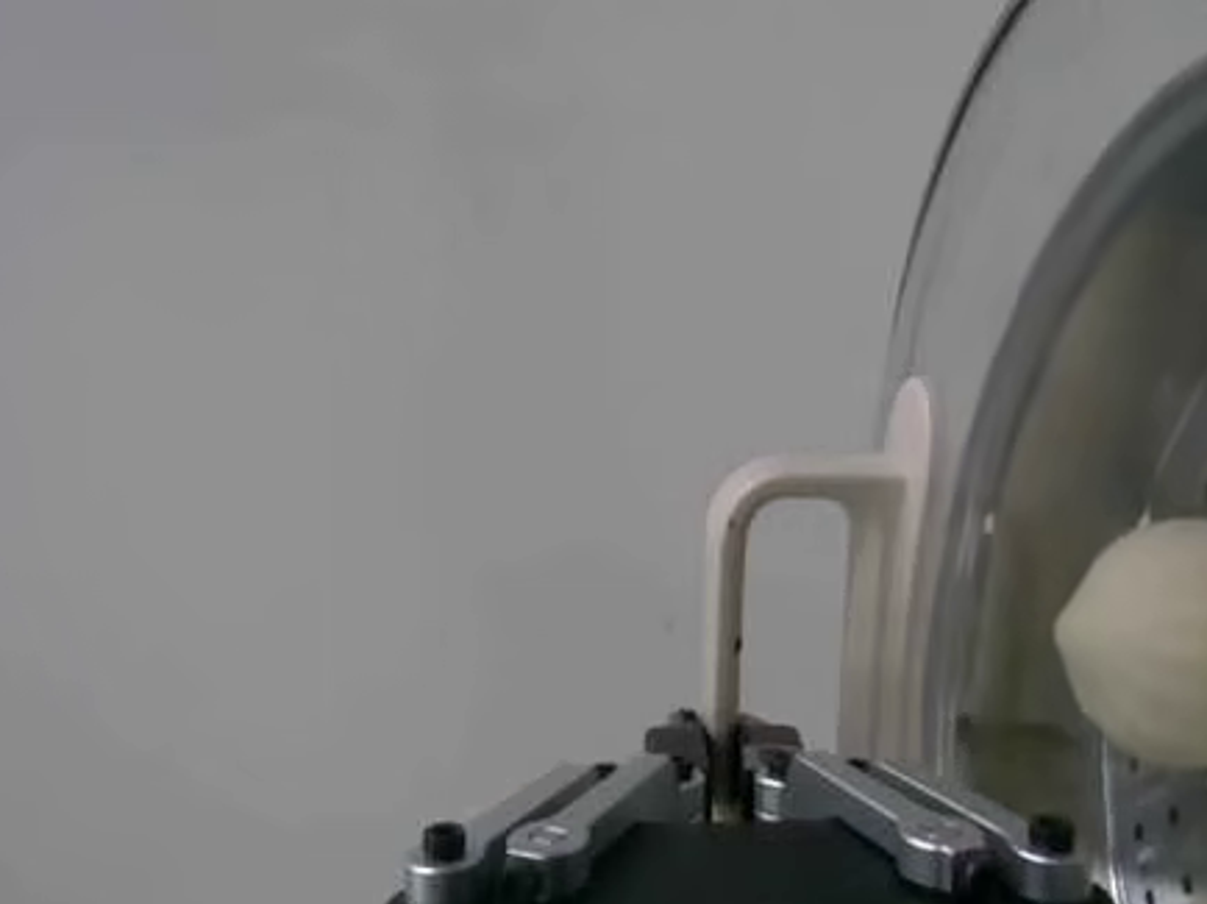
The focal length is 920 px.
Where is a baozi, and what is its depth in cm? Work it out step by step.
Position in the image: (1169, 641)
Endpoints: (1170, 521), (1170, 766)
Size in the image = 766 - 521 = 245 px
True size: about 7.4 cm
Distance = focal length * true size / size in the image = 920 * 7.4 / 245 = 27.8 cm
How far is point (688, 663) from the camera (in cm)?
54.6
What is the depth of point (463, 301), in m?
0.50
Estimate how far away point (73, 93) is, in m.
0.48
